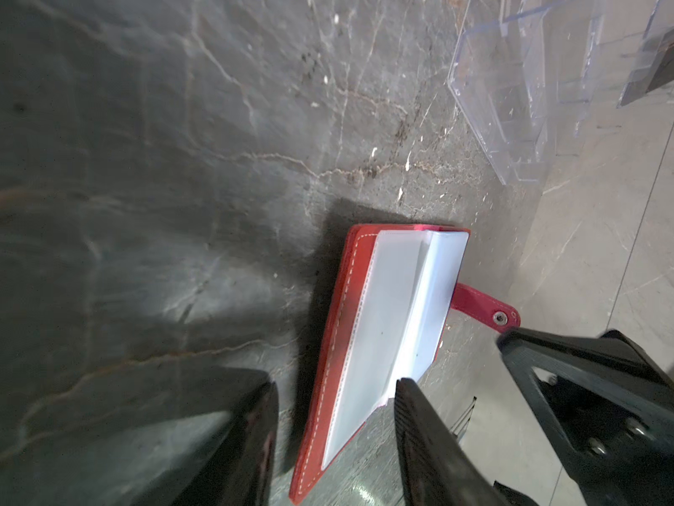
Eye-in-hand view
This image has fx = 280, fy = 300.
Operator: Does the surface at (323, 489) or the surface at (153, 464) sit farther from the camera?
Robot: surface at (323, 489)
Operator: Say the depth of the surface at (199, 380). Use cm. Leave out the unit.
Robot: 7.5
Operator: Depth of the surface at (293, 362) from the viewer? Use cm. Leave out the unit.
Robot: 10.3
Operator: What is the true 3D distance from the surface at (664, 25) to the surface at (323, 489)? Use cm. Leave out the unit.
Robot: 29.9
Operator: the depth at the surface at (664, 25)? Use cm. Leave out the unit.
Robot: 15.0
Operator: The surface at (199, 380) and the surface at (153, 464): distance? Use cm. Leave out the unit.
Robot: 2.0
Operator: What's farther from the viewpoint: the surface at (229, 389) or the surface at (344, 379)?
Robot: surface at (344, 379)
